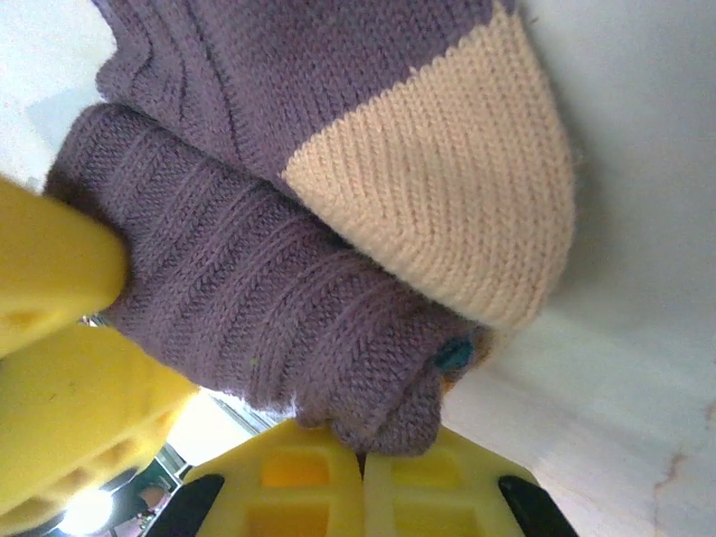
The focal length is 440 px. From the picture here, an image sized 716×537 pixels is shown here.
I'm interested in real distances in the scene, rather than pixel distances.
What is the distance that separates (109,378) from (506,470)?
0.301 ft

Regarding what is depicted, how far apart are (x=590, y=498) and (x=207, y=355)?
8.9 centimetres

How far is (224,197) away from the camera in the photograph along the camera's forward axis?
2.94 inches

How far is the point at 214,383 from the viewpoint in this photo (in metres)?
0.08

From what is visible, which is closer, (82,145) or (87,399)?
(82,145)

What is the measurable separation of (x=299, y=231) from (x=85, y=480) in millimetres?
93

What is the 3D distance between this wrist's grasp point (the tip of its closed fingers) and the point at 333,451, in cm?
2.4

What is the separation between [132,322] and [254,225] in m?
0.03

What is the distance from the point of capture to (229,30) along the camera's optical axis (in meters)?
0.06

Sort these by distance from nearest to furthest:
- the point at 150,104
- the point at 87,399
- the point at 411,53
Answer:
the point at 411,53, the point at 150,104, the point at 87,399

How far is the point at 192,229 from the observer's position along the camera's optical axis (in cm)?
7.7

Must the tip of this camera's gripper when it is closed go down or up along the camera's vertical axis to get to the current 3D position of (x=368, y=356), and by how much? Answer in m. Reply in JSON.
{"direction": "up", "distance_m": 0.021}

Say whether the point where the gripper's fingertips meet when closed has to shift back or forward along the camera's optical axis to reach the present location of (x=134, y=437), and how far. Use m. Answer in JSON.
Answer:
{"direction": "forward", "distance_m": 0.020}

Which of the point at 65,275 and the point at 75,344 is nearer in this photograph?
the point at 65,275

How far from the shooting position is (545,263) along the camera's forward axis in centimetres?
5.9

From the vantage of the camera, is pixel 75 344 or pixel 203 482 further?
pixel 75 344

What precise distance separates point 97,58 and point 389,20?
10.4 centimetres

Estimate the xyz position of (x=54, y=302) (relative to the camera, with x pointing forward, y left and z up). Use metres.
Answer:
(0.072, 0.050, -0.006)

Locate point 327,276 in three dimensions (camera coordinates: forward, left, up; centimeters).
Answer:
(6.9, 0.4, -0.1)

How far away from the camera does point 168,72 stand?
0.242ft

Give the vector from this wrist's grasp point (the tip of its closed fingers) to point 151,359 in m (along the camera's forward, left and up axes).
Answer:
(0.018, 0.053, 0.010)

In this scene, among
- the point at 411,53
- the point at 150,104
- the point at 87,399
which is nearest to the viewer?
the point at 411,53

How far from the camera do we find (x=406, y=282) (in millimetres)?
66

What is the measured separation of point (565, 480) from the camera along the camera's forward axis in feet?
0.33

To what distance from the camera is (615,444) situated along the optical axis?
0.272 ft

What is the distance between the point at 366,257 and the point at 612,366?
45 mm

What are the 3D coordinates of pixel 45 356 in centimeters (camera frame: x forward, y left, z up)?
(10.2, 7.3, -2.1)
